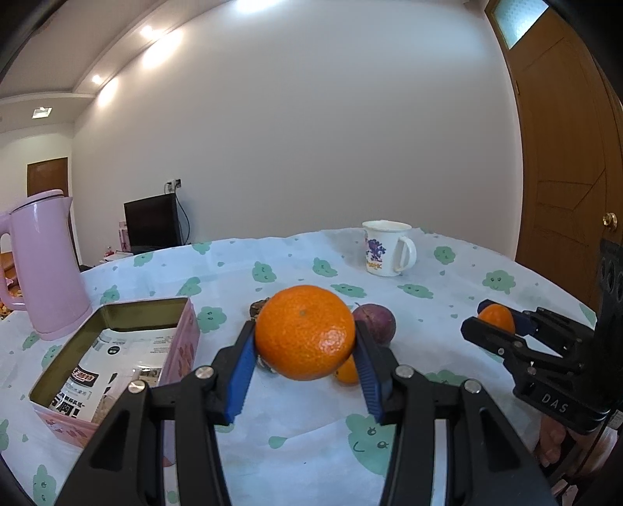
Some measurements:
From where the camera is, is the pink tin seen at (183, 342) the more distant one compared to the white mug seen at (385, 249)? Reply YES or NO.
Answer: NO
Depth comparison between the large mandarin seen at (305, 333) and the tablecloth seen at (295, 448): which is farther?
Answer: tablecloth
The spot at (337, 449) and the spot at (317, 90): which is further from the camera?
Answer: spot at (317, 90)
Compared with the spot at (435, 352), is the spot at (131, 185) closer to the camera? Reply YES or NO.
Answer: NO
